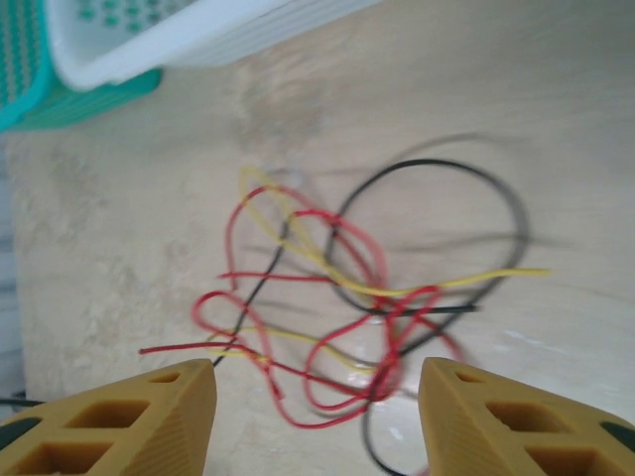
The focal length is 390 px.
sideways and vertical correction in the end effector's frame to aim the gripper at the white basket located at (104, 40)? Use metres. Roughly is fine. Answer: The gripper should go 0.14m left and 0.07m up.
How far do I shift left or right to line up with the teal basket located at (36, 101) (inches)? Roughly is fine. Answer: Approximately 7in left.
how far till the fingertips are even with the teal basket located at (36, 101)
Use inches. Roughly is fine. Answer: About 8in, forward only.
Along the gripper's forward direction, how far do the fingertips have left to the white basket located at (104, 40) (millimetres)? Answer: Approx. 204mm.
